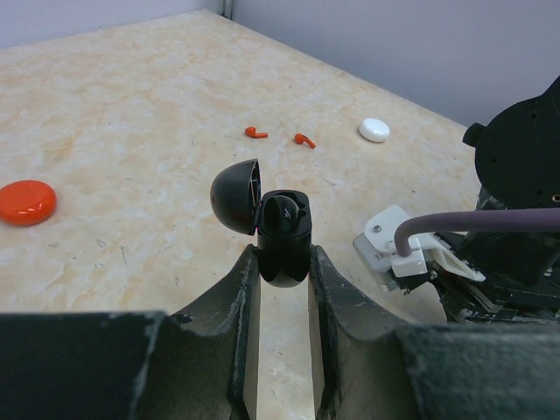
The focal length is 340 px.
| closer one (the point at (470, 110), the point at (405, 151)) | the point at (405, 151) |
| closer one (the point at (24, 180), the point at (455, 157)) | the point at (24, 180) |
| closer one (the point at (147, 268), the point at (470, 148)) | the point at (147, 268) |
